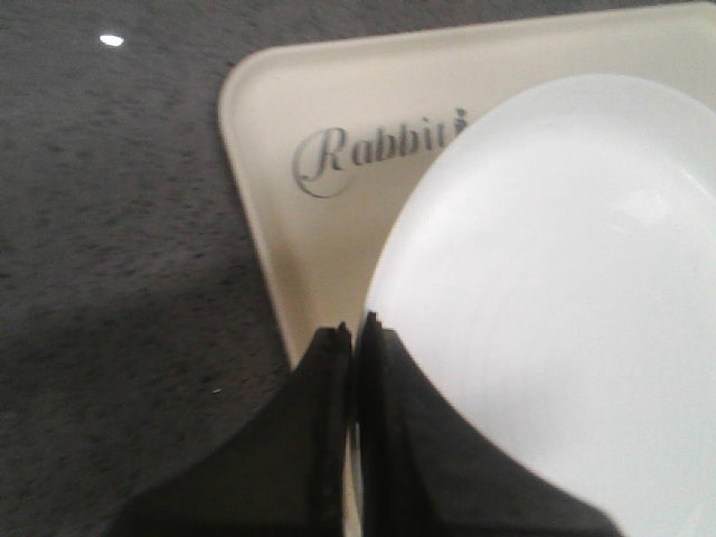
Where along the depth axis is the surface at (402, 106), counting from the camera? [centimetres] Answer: 27.1 cm.
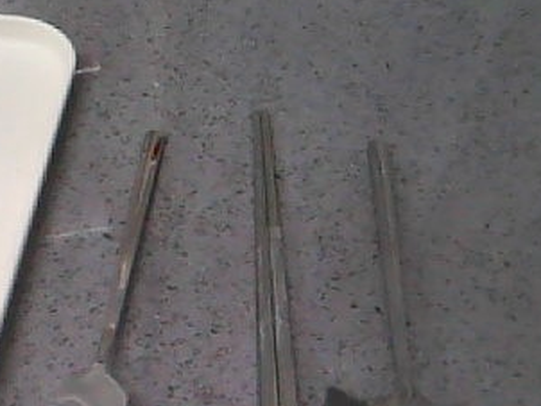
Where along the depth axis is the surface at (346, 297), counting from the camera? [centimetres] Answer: 34.5 cm.
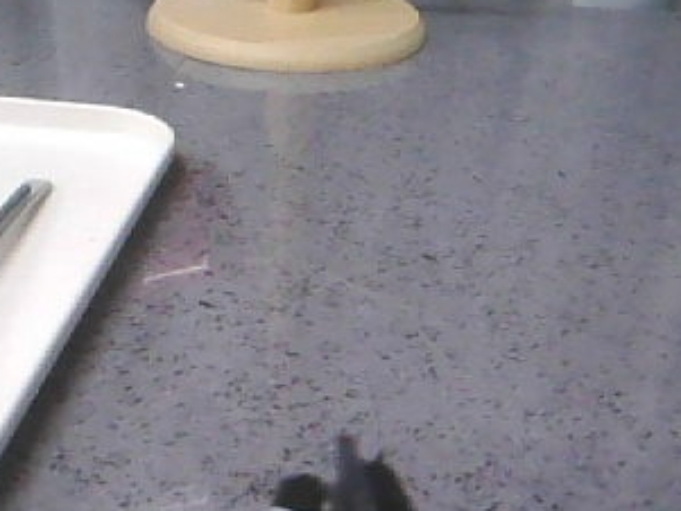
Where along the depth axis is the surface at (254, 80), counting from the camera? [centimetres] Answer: 52.9 cm.
